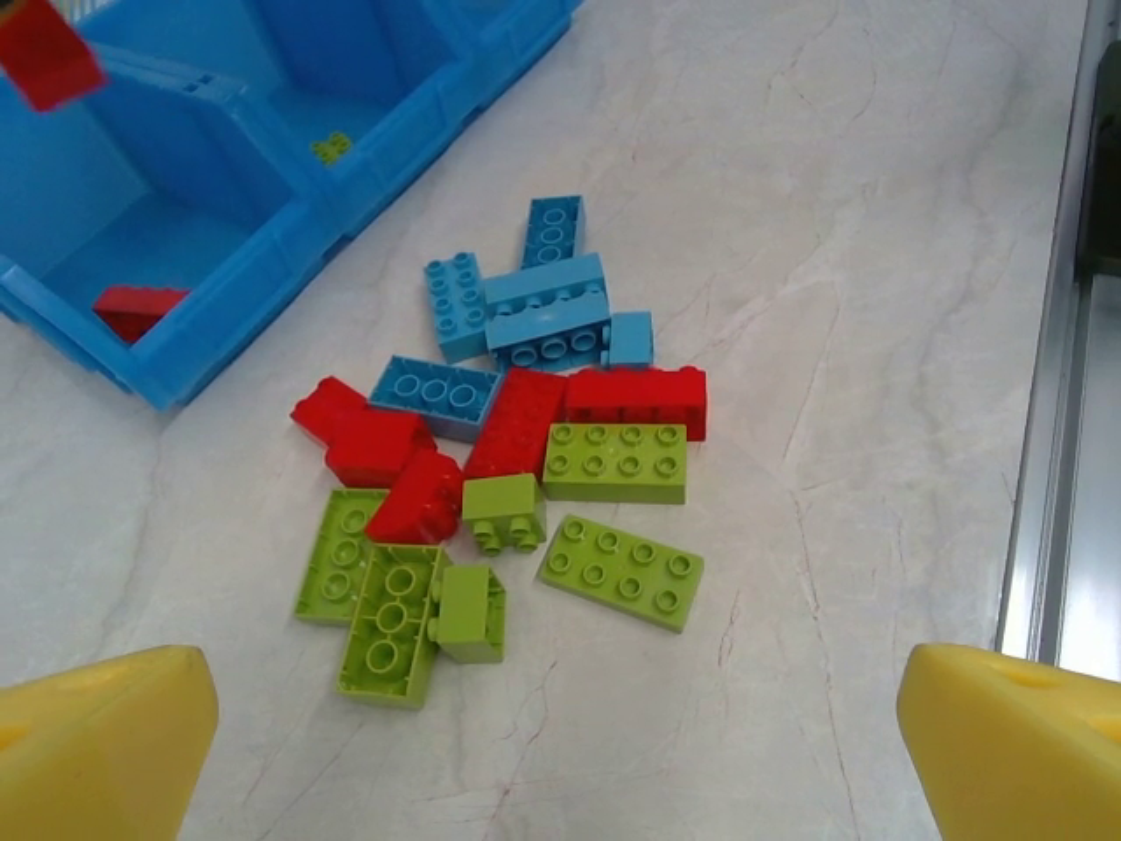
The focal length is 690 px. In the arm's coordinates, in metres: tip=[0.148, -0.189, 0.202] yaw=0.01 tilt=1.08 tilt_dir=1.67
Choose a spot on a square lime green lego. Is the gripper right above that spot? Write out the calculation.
Square lime green lego: pixel (340, 552)
Spot straight below the gripper: (646, 823)
Gap right in the picture ≈ -0.131 m
Gap up in the picture ≈ 0.112 m
Picture right, in the arm's axes = (cos(yaw), sin(yaw)) = (cos(0.01), sin(0.01)) = (1.000, 0.010)
Picture up, in the arm's axes = (-sin(yaw), cos(yaw)) = (-0.010, 1.000)
Move = gap right * picture right + gap up * picture up = -0.131 * (1.000, 0.010) + 0.112 * (-0.010, 1.000) = (-0.132, 0.111) m
New position = tip + move = (0.148, -0.189) + (-0.132, 0.111) = (0.016, -0.078) m
Distance to move = sqrt((-0.132)^2 + 0.111^2) = 0.172 m
Lined up (within 0.02 m)? 0.172 >= 0.02, so no
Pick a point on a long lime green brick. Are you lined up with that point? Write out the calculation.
Long lime green brick: pixel (648, 579)
Spot straight below the gripper: (646, 823)
Gap right in the picture ≈ 0.010 m
Gap up in the picture ≈ 0.088 m
Picture right, in the arm's axes = (cos(yaw), sin(yaw)) = (cos(0.01), sin(0.01)) = (1.000, 0.010)
Picture up, in the arm's axes = (-sin(yaw), cos(yaw)) = (-0.010, 1.000)
Move = gap right * picture right + gap up * picture up = 0.010 * (1.000, 0.010) + 0.088 * (-0.010, 1.000) = (0.009, 0.088) m
New position = tip + move = (0.148, -0.189) + (0.009, 0.088) = (0.157, -0.101) m
Distance to move = sqrt(0.009^2 + 0.088^2) = 0.088 m
Lined up (within 0.02 m)? 0.088 >= 0.02, so no
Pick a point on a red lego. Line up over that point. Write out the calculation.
Red lego: pixel (512, 442)
Spot straight below the gripper: (646, 823)
Gap right in the picture ≈ -0.047 m
Gap up in the picture ≈ 0.155 m
Picture right, in the arm's axes = (cos(yaw), sin(yaw)) = (cos(0.01), sin(0.01)) = (1.000, 0.010)
Picture up, in the arm's axes = (-sin(yaw), cos(yaw)) = (-0.010, 1.000)
Move = gap right * picture right + gap up * picture up = -0.047 * (1.000, 0.010) + 0.155 * (-0.010, 1.000) = (-0.049, 0.155) m
New position = tip + move = (0.148, -0.189) + (-0.049, 0.155) = (0.099, -0.034) m
Distance to move = sqrt((-0.049)^2 + 0.155^2) = 0.163 m
Lined up already (within 0.02 m)? 0.163 >= 0.02, so no
